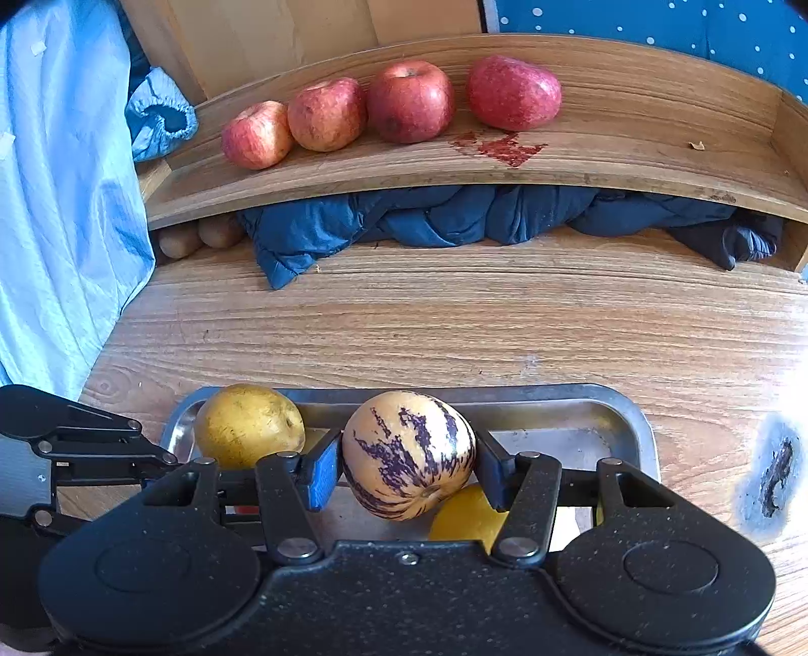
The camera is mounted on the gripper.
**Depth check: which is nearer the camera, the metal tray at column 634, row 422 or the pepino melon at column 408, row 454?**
Of the two, the metal tray at column 634, row 422 and the pepino melon at column 408, row 454, the one nearest the camera is the pepino melon.

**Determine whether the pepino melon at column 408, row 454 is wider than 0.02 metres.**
yes

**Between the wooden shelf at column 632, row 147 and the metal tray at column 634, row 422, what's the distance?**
The distance separating the wooden shelf at column 632, row 147 and the metal tray at column 634, row 422 is roughly 19.5 centimetres.

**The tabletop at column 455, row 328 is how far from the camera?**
From where the picture was taken, the tabletop at column 455, row 328 is about 24.0 centimetres away.

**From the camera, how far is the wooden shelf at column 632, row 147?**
The wooden shelf at column 632, row 147 is at a depth of 21.3 centimetres.

